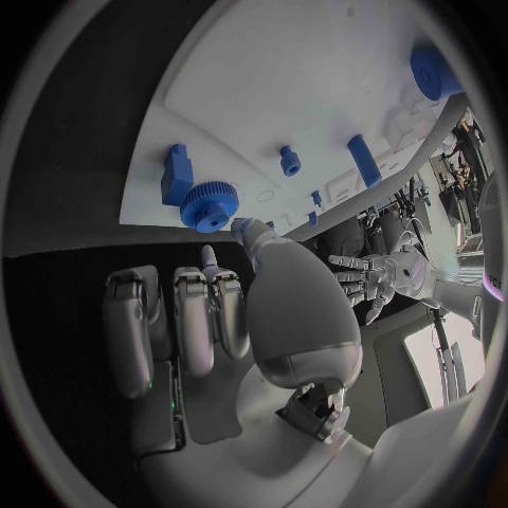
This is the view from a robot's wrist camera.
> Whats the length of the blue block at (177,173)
My estimate is 3.0 cm.
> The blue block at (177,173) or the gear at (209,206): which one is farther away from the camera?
the gear
